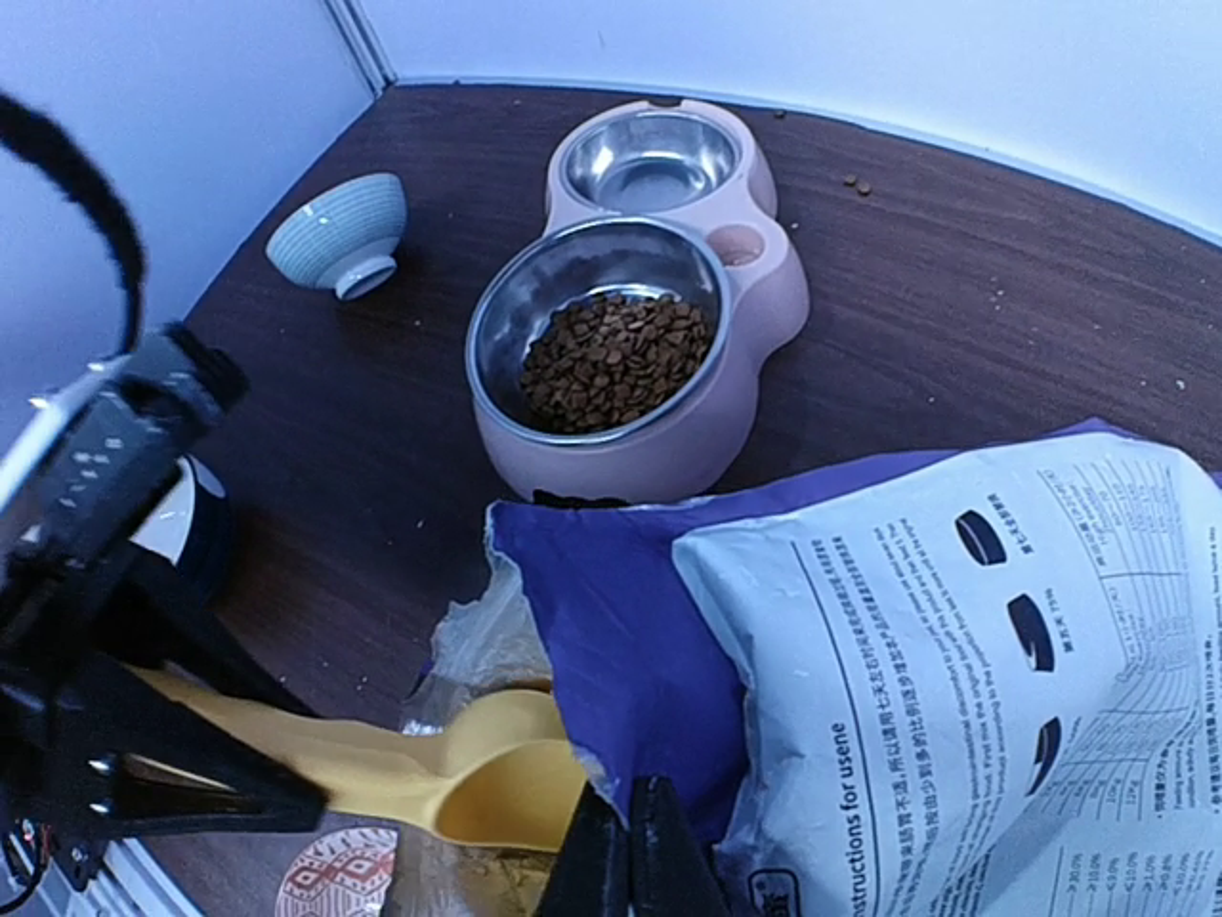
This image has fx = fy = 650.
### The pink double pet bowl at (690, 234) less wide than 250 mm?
Yes.

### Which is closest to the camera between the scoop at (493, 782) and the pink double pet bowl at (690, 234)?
scoop

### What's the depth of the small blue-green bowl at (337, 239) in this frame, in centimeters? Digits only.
38.8

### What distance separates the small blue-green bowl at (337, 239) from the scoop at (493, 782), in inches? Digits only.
14.1

